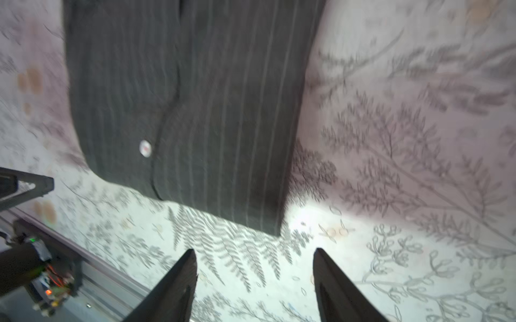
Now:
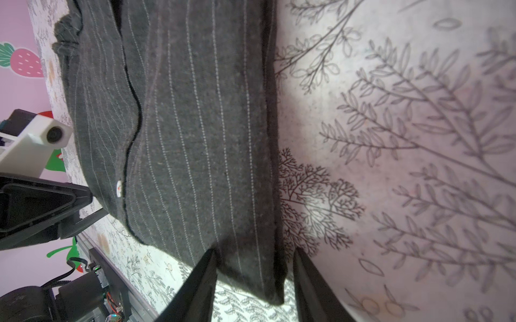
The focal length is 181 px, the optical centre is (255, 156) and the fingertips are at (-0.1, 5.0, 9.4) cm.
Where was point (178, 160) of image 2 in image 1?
[233, 134]
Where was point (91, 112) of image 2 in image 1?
[103, 70]
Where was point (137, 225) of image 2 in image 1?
[165, 181]
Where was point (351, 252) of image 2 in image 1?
[326, 202]
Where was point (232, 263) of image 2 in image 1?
[257, 207]
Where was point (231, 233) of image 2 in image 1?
[262, 187]
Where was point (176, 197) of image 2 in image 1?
[219, 160]
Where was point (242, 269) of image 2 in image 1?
[264, 211]
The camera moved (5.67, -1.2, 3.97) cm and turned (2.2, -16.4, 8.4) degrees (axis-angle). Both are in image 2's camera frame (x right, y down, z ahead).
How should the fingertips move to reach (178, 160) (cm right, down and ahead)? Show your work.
Same point in image 1: (233, 134)
Lens distortion: small
With the camera's turn undone = (233, 134) rotated by (-2.2, 16.4, -8.4) degrees = (283, 141)
Shift in x = 283 - 178 = 105 px
Pixels from centre = 283 - 255 = 28 px
Depth = (focal length * move right - pixels from centre * move ahead) / shift = (181 * 5.67 - 28 * 3.97) / 105 = (1026.27 - 111.16) / 105 = 915.11 / 105 = 8.7 cm
Right of the camera = (x - centre x) * depth / focal length = (178 - 255) * 8.7 / 181 = -3.7 cm
Down from the camera = (y - centre y) * depth / focal length = (160 - 156) * 8.7 / 181 = 0.2 cm
From the fingertips = (right, down, depth) - fingertips = (-3.7, 0.2, 8.7) - (-0.1, 5.0, 9.4) = (-3.6, -4.8, -0.7) cm
Between the fingers? no
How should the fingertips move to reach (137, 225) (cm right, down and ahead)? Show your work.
Same point in image 1: (165, 181)
Lens distortion: small
With the camera's turn undone = (165, 181) rotated by (-2.2, 16.4, -8.4) degrees = (227, 194)
Shift in x = 227 - 137 = 90 px
Pixels from centre = 227 - 255 = -28 px
Depth = (focal length * move right - pixels from centre * move ahead) / shift = (181 * 5.67 - (-28) * 3.97) / 90 = (1026.27 - (-111.16)) / 90 = 1137.43 / 90 = 12.6 cm
Right of the camera: about -8.2 cm
Down from the camera: about 4.5 cm
From the fingertips = (right, down, depth) - fingertips = (-8.2, 4.5, 12.6) - (-0.1, 5.0, 9.4) = (-8.1, -0.5, 3.2) cm
Between the fingers? no
